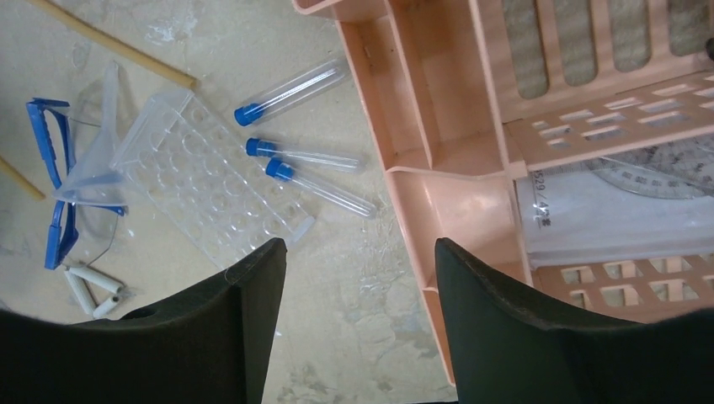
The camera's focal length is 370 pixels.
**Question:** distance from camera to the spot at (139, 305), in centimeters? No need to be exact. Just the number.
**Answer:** 37

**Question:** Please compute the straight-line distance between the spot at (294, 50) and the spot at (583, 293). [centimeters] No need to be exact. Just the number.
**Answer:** 22

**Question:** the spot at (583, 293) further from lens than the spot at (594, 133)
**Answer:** Yes.

